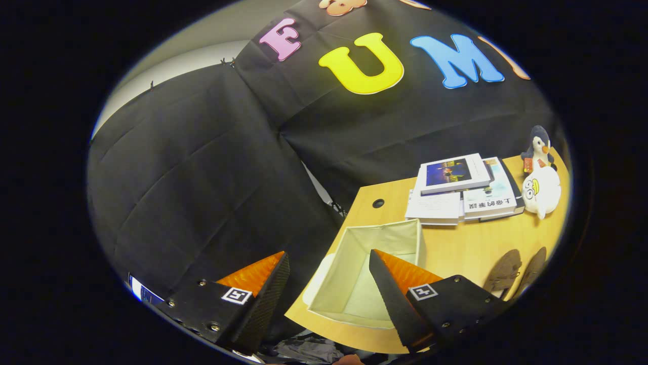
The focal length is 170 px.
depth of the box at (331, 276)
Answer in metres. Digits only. 0.336
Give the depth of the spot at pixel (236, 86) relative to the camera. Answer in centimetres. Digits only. 69.6
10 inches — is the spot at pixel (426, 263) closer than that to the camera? No.
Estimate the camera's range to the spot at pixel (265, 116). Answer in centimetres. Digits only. 85.2
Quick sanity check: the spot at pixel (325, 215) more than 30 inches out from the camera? Yes.
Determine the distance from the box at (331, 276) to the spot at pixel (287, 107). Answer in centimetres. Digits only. 90.6
